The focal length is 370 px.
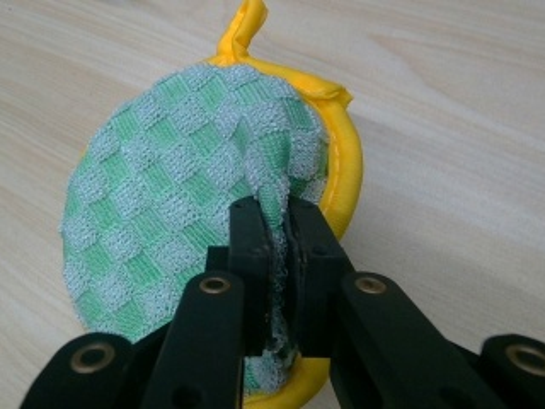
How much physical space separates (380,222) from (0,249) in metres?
0.187

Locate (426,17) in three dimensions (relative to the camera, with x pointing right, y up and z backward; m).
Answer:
(0.074, 0.090, -0.185)

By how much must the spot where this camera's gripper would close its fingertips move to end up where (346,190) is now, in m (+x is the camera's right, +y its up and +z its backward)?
(0.027, 0.011, -0.017)

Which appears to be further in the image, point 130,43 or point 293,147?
point 130,43

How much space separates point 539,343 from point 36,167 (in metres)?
0.216

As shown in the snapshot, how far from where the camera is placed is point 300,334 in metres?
0.078

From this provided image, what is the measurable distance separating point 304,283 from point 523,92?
151mm

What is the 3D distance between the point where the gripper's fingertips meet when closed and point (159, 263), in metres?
0.036

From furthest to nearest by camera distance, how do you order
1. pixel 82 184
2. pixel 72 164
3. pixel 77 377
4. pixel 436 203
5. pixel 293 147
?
pixel 72 164
pixel 436 203
pixel 82 184
pixel 293 147
pixel 77 377

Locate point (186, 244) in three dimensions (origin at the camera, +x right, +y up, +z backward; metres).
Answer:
(-0.027, -0.012, -0.113)

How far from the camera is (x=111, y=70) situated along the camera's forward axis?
0.657 feet

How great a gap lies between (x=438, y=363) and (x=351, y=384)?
0.070 ft

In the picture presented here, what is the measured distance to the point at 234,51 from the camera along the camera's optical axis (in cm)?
16.2

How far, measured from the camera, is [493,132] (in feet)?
0.543

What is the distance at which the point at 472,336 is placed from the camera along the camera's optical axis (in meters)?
0.145

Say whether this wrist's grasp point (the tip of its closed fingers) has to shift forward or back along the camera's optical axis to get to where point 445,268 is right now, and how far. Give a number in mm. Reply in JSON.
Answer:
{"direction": "forward", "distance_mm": 40}

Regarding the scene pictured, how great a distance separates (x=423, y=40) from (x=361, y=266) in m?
0.112

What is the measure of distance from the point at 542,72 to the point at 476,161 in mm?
50

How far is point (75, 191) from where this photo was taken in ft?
0.451

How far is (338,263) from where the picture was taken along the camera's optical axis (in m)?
0.076

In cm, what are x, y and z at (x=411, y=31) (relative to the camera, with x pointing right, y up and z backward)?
(6.6, 8.3, -18.4)

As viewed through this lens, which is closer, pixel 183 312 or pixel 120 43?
pixel 183 312

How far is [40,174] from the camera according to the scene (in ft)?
0.616

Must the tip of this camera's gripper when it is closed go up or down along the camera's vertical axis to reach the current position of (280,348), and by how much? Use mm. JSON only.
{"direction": "down", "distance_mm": 30}

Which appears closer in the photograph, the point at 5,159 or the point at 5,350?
the point at 5,350

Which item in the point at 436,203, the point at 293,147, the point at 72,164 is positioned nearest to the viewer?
the point at 293,147

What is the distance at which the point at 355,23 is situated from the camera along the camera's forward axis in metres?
0.189
